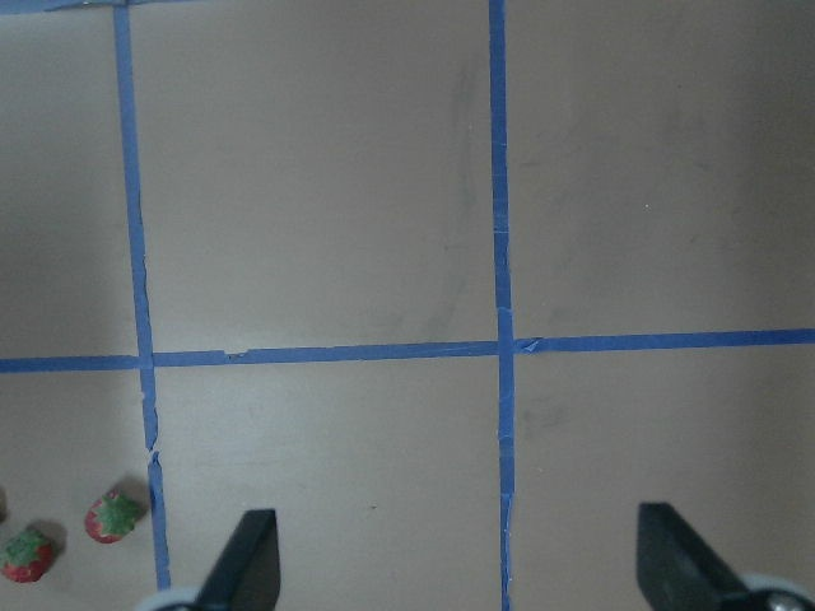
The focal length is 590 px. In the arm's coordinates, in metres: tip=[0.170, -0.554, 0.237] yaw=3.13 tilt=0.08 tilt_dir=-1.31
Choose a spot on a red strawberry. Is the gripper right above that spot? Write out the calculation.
Red strawberry: pixel (27, 556)
Where the gripper would land: (439, 384)
Offset right in the image ~ -0.279 m
Offset up in the image ~ -0.108 m
Image right, in the arm's axes = (cos(yaw), sin(yaw)) = (cos(3.13), sin(3.13)) = (-1.000, 0.012)
Image up, in the arm's axes = (-sin(yaw), cos(yaw)) = (-0.012, -1.000)
Move = offset right * image right + offset up * image up = -0.279 * (-1.000, 0.012) + (-0.108) * (-0.012, -1.000) = (0.280, 0.105) m
New position = tip + move = (0.170, -0.554) + (0.280, 0.105) = (0.450, -0.449) m
Distance to move = sqrt(0.280**2 + 0.105**2) = 0.299 m
Lined up (within 0.02 m)? 0.299 >= 0.02, so no
